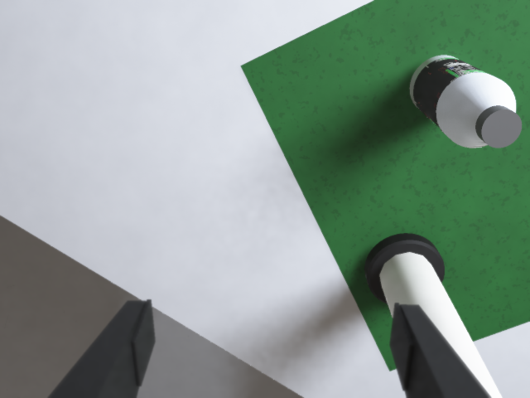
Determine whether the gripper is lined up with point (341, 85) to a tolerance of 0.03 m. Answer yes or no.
no
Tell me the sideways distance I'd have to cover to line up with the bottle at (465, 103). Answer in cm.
15.3 cm right, roughly.
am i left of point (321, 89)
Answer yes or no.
yes
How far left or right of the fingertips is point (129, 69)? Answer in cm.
Approximately 14.8 cm left.
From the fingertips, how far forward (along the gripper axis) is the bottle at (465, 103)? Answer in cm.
That'd be 30.1 cm.
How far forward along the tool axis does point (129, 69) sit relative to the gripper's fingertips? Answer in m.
0.423 m along the approach axis.
